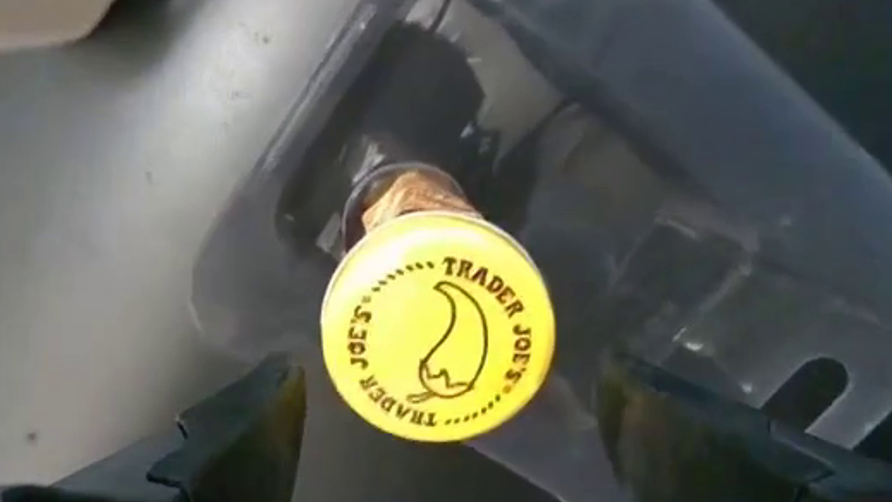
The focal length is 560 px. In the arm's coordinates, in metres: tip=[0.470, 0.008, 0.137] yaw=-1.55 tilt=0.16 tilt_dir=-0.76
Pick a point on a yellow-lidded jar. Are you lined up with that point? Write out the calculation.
Yellow-lidded jar: pixel (439, 348)
Where the gripper would land: (442, 366)
Offset right in the picture ≈ -0.001 m
Offset up in the picture ≈ 0.004 m
Picture right, in the arm's axes = (cos(yaw), sin(yaw)) = (cos(-1.55), sin(-1.55)) = (0.021, -1.000)
Picture up, in the arm's axes = (-sin(yaw), cos(yaw)) = (1.000, 0.021)
Move = offset right × picture right + offset up × picture up = -0.001 × (0.021, -1.000) + 0.004 × (1.000, 0.021) = (0.004, 0.001) m
New position = tip + move = (0.470, 0.008) + (0.004, 0.001) = (0.474, 0.009) m
Distance to move = √(0.004² + 0.001²) = 0.004 m
Lined up (within 0.02 m)? 0.004 < 0.02, so yes
